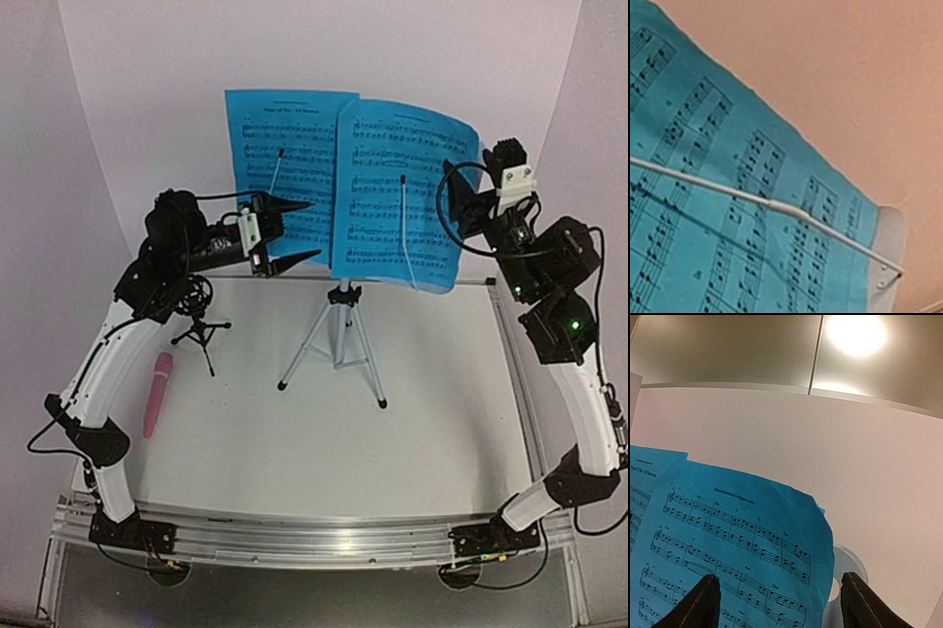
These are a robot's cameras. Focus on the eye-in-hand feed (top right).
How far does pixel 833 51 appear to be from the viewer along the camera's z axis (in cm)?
65.8

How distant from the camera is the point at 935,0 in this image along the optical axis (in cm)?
62.1

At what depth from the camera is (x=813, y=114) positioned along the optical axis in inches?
27.61

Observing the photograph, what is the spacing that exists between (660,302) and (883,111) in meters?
0.53

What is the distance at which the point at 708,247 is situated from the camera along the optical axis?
23.7 centimetres

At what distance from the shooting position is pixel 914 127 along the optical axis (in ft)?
2.31

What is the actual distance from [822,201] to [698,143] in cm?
7.7

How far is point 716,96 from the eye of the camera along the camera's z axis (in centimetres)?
27.9

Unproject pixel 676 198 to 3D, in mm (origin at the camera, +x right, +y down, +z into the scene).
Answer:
(-48, 19, 238)

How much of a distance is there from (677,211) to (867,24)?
46.6 centimetres

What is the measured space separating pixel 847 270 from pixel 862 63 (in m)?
0.42

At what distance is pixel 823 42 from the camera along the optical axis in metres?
0.65

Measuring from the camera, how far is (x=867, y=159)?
731 mm

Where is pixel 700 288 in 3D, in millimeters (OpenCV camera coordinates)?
(-35, 55, 224)

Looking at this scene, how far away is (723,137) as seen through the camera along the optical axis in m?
0.27

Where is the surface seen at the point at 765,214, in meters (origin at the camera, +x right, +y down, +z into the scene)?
(-0.010, 0.028, 0.267)
